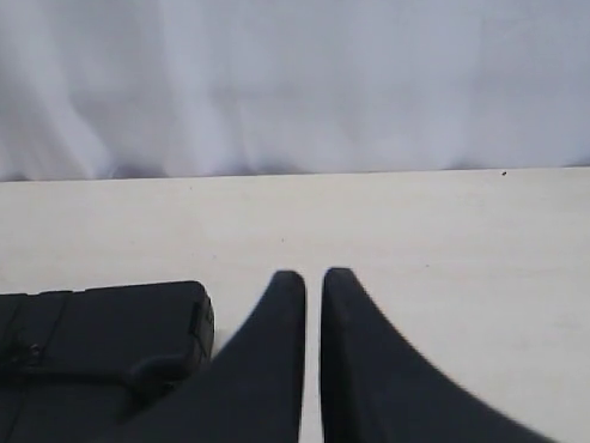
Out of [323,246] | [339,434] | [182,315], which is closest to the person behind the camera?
[339,434]

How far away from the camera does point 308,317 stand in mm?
532

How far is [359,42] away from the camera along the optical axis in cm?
60.2

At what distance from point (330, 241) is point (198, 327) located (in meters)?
0.196

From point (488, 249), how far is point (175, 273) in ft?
1.012

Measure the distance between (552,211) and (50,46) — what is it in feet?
1.856

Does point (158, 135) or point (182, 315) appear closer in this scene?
point (182, 315)

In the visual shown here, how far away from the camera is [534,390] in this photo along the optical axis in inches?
18.16

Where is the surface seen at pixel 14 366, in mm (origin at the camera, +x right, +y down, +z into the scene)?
(-196, 101, 426)

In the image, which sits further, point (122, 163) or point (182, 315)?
point (122, 163)

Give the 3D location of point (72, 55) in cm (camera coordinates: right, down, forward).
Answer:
(-24.6, -18.3, 64.4)

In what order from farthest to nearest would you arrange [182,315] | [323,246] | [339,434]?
[323,246]
[182,315]
[339,434]

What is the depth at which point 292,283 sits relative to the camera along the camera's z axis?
11.0 centimetres

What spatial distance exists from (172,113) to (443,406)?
2.135ft

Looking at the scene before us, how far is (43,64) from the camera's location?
654 millimetres

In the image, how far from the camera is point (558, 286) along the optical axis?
0.539m

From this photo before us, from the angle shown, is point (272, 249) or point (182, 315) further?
point (272, 249)

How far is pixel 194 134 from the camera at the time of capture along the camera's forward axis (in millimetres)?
701

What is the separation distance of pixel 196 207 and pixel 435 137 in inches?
11.14

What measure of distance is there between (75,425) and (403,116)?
44.6cm

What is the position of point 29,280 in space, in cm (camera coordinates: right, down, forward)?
(-26.2, 5.8, 59.3)

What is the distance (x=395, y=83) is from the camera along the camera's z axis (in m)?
0.629

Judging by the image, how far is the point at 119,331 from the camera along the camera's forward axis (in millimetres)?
452
